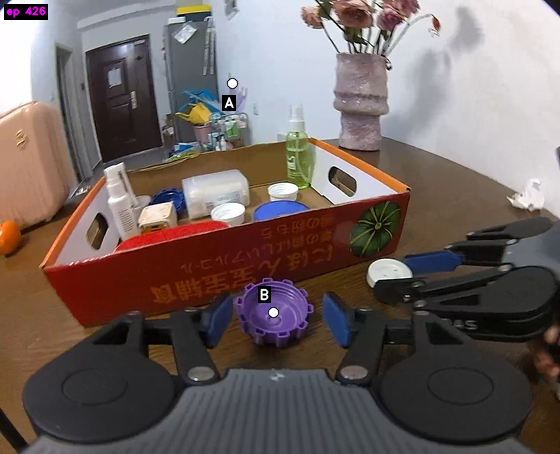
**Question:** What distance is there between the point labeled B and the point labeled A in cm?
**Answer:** 235.4

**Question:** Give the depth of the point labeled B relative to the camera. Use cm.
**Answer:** 17.6

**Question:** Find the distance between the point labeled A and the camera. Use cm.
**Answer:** 203.0

